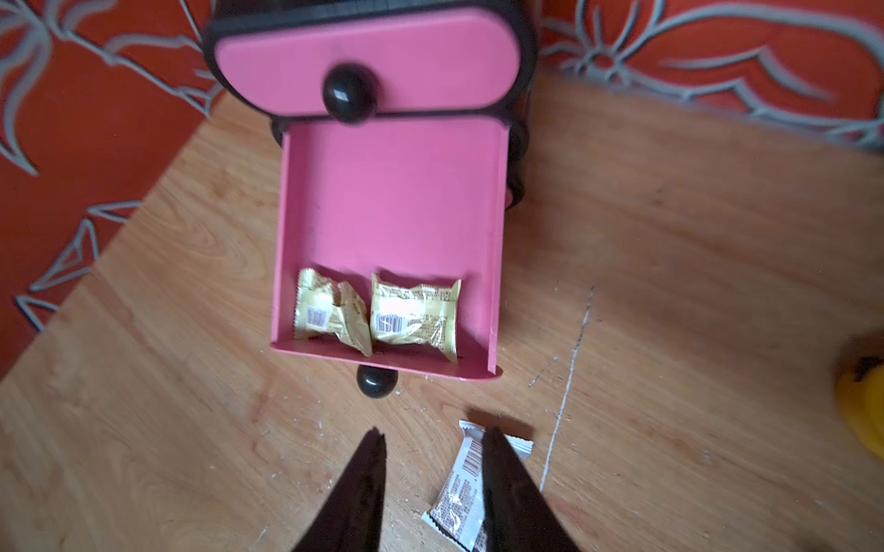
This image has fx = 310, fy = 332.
**Question:** does the gripper need to shift right to line up with the black knob at column 348, row 85
Write 1 for yes and 0 for no.
**Answer:** 0

**Question:** Vertically, in the gripper's view, how far is the black knob at column 348, row 85 from the jaws' center line? Tell me briefly.
**Answer:** Go 9.6 cm up.

**Question:** How far do the fingertips need to slide left or right to match up with the yellow packet at column 329, row 309? Tell me briefly.
**Answer:** Around 8.1 cm to the left.

**Question:** Moving forward 30 cm along where it's aimed, does the hand stay short of the yellow packet at column 329, row 309? Write 1 for yes and 0 for no.
**Answer:** 0

